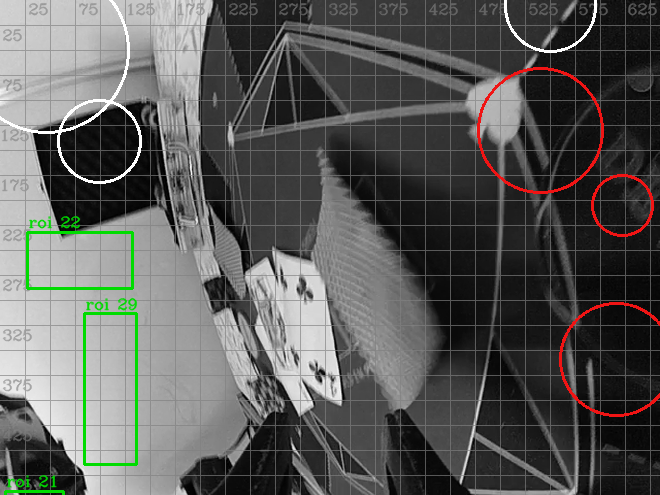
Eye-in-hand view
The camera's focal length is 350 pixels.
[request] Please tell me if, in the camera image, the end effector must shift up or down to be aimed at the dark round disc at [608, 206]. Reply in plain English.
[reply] Needs to go up.
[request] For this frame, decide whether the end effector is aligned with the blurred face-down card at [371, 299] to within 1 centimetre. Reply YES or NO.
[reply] NO
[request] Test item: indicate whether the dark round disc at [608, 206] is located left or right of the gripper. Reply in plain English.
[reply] It's right for the dark round disc at [608, 206].
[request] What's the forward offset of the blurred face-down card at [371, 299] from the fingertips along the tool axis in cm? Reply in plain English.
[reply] About 3.9 centimetres, forward only.
